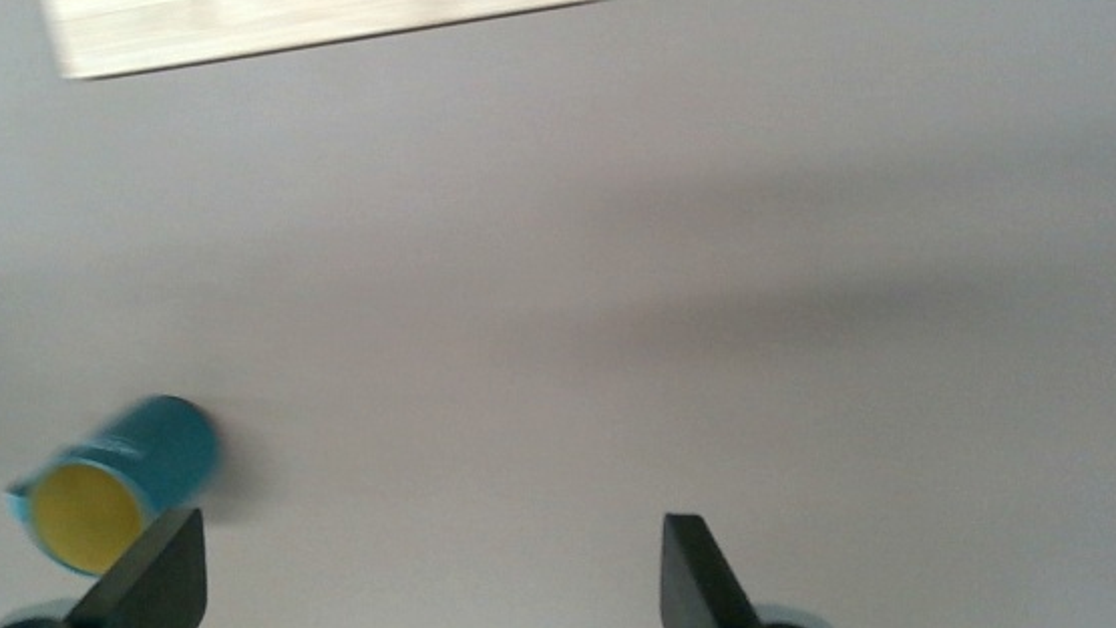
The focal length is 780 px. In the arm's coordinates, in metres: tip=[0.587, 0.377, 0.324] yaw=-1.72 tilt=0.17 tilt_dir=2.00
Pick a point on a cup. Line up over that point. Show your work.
Cup: pixel (117, 474)
Going straight down, the gripper lands at: (546, 233)
Offset right in the image ≈ -0.246 m
Offset up in the image ≈ -0.132 m
Image right, in the arm's axes = (cos(yaw), sin(yaw)) = (cos(-1.72), sin(-1.72)) = (-0.149, -0.989)
Image up, in the arm's axes = (-sin(yaw), cos(yaw)) = (0.989, -0.149)
Move = offset right * image right + offset up * image up = -0.246 * (-0.149, -0.989) + (-0.132) * (0.989, -0.149) = (-0.094, 0.263) m
New position = tip + move = (0.587, 0.377) + (-0.094, 0.263) = (0.493, 0.640) m
Length of the move = sqrt((-0.094)^2 + 0.263^2) = 0.279 m
Already lined up (within 0.02 m)? 0.279 >= 0.02, so no
